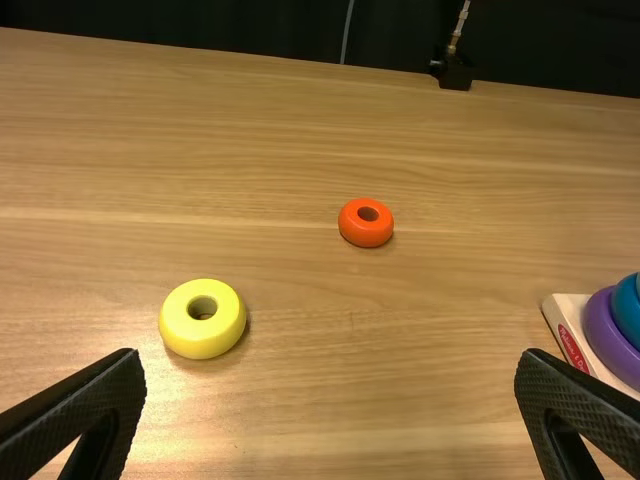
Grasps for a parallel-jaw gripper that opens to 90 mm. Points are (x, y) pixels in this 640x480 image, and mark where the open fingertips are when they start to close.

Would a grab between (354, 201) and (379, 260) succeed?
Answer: Yes

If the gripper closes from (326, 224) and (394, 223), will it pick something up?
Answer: Yes

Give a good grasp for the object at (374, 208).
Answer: [[325, 218], [403, 240]]

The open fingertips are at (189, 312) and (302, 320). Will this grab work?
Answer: No

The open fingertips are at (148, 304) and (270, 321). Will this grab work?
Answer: Yes

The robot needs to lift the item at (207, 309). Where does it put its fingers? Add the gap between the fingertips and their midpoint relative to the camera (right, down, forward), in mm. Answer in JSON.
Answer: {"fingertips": [[140, 337], [263, 315]], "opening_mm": 70, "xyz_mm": [-70, 52, 230]}

